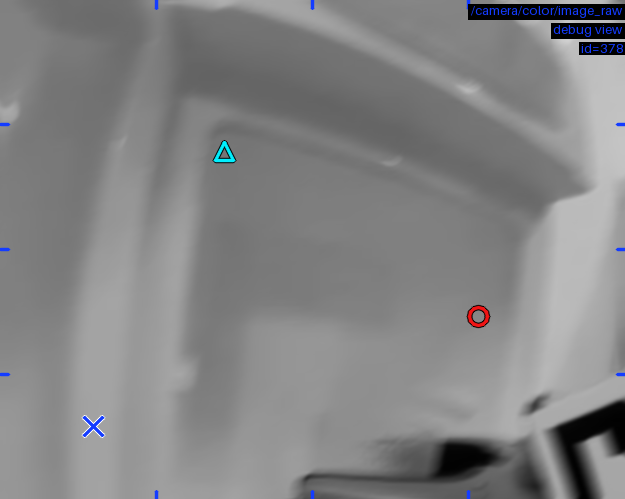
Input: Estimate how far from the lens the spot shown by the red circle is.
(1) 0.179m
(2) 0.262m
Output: 2
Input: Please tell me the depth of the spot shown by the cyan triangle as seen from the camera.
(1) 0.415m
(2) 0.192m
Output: 2
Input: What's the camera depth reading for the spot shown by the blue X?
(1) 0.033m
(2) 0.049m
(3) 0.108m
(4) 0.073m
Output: 3
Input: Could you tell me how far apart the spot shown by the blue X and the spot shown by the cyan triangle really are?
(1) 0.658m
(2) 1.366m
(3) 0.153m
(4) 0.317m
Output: 3
